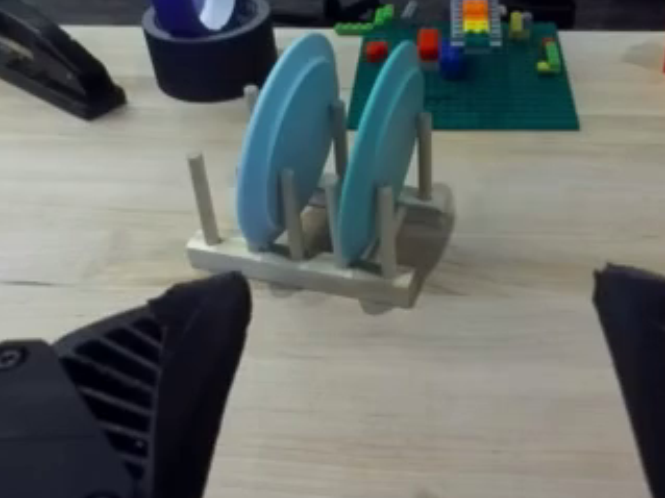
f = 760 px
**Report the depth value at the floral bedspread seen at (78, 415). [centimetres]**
I don't see the floral bedspread anywhere in the frame.

**What is the true 3D distance from the spot at pixel (430, 349) to the spot at pixel (478, 94)? [centimetres]**
24.0 cm

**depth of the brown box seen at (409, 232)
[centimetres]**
This photo doesn't show any brown box.

**Point to a teal plate, then give the depth in centimetres.**
(382, 151), 34.4 cm

